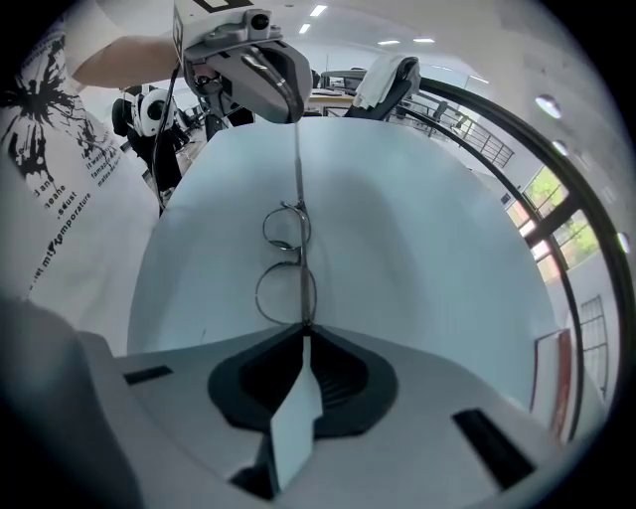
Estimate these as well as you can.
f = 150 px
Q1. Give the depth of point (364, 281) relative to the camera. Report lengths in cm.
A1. 14.5 cm.

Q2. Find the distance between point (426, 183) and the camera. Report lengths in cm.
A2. 24.3 cm.

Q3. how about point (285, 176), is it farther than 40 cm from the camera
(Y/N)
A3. N.

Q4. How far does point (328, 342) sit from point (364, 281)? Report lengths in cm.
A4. 8.3 cm.

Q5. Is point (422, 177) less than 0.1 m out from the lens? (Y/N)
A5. N.

